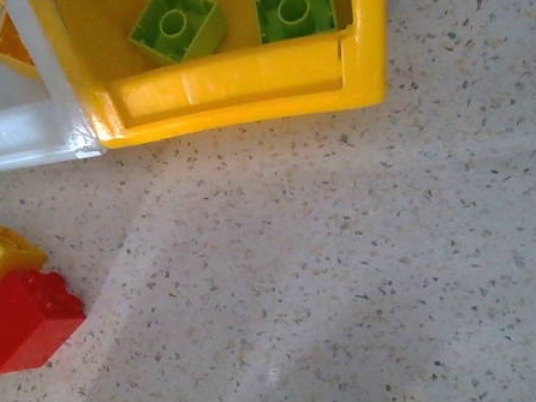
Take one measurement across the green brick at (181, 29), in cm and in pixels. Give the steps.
Physical span: about 3.7 cm
Opposite edges: (145, 8), (215, 49)
Span in pixels = sqrt((215 - 145)^2 + (49 - 8)^2) = 81 px
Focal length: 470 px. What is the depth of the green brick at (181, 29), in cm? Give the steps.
Distance = focal length * physical span / span in pixels = 470 * 3.7 / 81 = 21.5 cm
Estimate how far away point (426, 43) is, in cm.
19.5
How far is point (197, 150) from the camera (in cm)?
22.6
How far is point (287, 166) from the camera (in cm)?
21.1
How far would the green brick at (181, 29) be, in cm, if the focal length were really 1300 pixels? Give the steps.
Distance = focal length * physical span / span in pixels = 1300 * 3.7 / 81 = 59.4 cm
